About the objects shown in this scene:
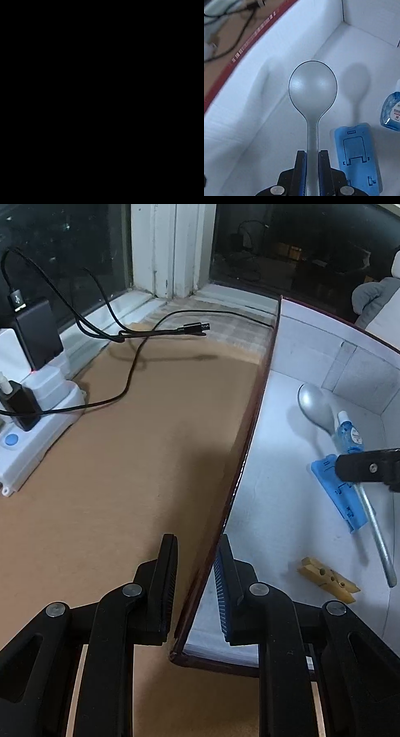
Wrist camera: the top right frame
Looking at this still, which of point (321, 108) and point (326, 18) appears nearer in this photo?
point (321, 108)

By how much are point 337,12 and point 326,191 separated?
19.9 centimetres

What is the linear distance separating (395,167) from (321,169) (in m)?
0.110

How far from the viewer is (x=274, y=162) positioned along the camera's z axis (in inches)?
7.46

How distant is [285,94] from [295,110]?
0.023 meters

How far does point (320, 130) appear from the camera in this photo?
18.9cm

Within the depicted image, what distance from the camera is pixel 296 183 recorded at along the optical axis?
84 millimetres

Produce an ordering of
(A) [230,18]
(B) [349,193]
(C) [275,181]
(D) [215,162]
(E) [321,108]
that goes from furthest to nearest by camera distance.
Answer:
(A) [230,18] > (C) [275,181] > (D) [215,162] > (E) [321,108] > (B) [349,193]

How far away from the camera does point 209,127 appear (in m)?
0.130

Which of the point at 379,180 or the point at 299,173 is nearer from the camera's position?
the point at 299,173

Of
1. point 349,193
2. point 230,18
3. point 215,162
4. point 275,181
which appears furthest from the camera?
point 230,18

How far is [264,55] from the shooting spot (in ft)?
0.477

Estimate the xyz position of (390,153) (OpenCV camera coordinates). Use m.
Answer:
(0.092, 0.057, 0.162)

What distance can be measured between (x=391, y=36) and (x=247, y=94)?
0.177 metres

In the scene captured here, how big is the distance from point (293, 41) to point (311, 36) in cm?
3.2

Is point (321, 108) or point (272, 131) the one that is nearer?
point (321, 108)

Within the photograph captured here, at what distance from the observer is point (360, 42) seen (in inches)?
8.43

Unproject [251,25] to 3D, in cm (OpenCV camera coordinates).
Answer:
(-8.8, -12.5, 27.9)

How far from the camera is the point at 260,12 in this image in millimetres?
286

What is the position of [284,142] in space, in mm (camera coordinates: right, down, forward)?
(-20, 50, 194)

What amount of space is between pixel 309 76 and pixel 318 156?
0.058 m

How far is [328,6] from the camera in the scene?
17.8 centimetres

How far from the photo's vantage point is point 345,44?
0.218 m
